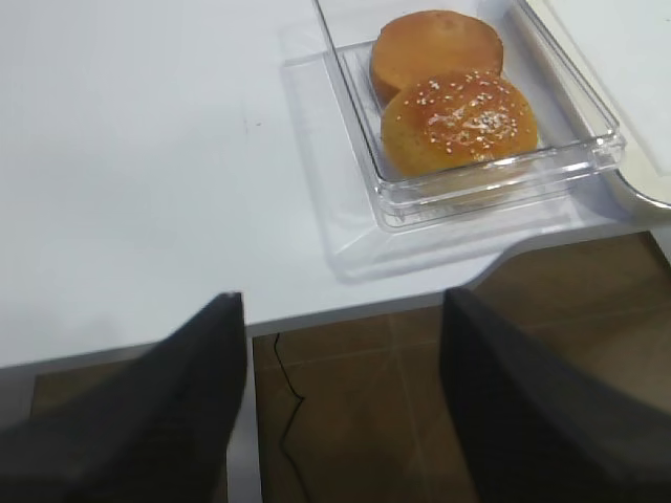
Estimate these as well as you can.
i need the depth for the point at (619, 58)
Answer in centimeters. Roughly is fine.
About 38 centimeters.
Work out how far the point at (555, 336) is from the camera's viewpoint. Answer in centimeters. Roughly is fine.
About 110 centimeters.
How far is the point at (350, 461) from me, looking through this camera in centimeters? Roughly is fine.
About 100 centimeters.
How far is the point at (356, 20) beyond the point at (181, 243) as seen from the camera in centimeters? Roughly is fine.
About 11 centimeters.
